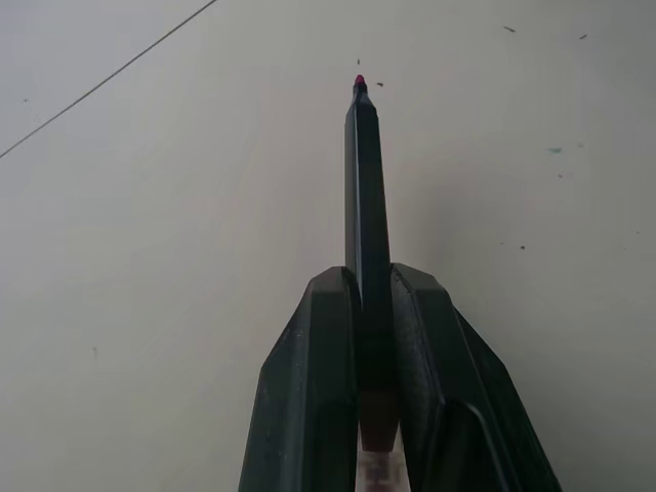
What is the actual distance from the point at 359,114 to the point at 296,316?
5.9 centimetres

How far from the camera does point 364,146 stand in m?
0.101

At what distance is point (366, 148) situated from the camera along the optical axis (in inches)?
3.96

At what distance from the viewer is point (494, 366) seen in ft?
0.213

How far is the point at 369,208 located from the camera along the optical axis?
93 millimetres

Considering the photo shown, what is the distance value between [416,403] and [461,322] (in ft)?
0.052

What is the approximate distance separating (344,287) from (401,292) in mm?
11

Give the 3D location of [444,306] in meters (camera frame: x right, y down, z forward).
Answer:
(0.020, 0.010, 0.071)

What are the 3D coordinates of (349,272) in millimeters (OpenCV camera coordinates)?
(4, 5, 86)

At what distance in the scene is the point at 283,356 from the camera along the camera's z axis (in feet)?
0.219

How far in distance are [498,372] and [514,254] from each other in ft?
0.224

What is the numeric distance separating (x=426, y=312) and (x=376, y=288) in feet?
0.054

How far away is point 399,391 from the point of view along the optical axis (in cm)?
7.4

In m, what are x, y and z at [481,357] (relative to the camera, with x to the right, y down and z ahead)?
(0.025, 0.018, 0.066)

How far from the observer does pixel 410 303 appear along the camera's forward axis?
0.072m

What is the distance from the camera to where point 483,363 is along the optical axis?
0.065 m

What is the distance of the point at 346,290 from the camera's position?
7.6 centimetres
